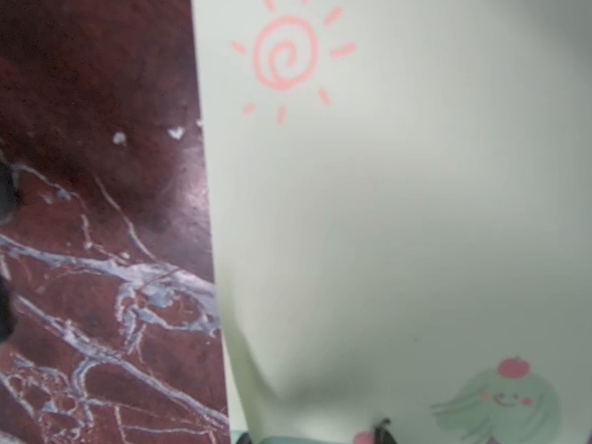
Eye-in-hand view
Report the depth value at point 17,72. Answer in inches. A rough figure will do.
about 4 in

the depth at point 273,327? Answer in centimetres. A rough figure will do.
about 10 cm

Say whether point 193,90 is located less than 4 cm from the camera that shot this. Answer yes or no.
no

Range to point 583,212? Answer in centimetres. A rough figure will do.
about 8 cm

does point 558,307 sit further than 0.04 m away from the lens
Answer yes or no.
yes

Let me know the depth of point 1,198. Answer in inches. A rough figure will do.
about 4 in

